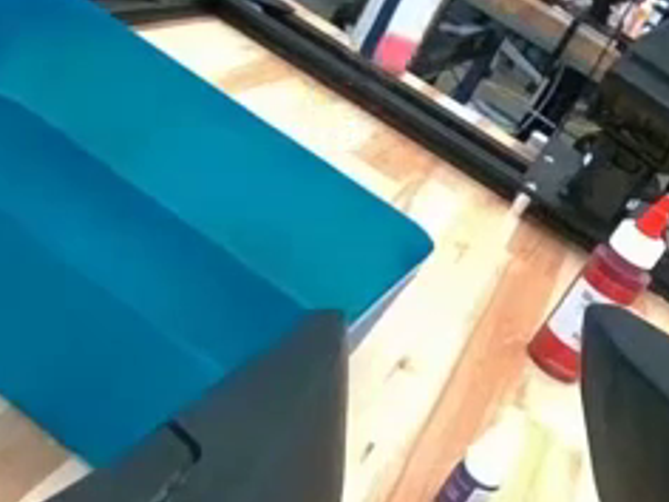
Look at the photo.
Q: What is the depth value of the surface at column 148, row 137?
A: About 47.1 centimetres.
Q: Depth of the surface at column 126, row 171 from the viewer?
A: It's roughly 48.0 centimetres from the lens.
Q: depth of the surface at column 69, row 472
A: 30.9 centimetres or so.
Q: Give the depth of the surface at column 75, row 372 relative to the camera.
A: The camera is 29.8 centimetres from the surface at column 75, row 372.
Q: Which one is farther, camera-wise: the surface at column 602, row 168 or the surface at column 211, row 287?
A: The surface at column 602, row 168.
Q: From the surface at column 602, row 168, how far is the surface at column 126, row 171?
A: Somewhere around 41.4 centimetres.
